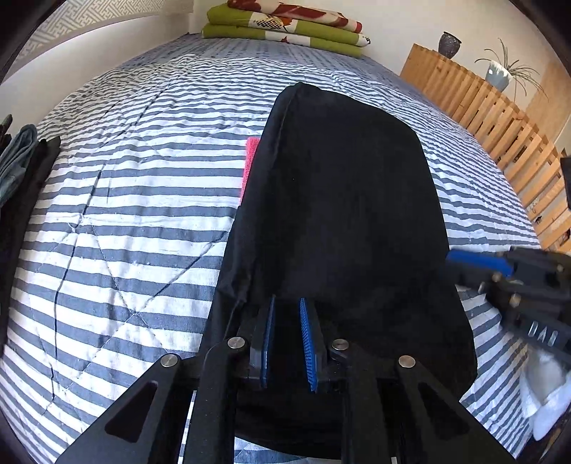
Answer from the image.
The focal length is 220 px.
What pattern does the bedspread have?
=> Striped
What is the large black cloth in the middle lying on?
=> A bed with a bedspread
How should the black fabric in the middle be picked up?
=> Pinch a loose edge of the fabric gently and lift it slowly so that it doesn't bunch up or drag the cover beneath it.
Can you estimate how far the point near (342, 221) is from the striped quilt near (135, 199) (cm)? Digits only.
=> 15.6
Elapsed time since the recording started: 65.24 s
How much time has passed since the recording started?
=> 65.24 s have passed since the recording started.
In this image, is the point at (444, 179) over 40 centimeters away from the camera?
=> No.
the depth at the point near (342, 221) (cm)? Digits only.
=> 14.2
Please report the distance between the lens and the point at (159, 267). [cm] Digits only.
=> 11.9
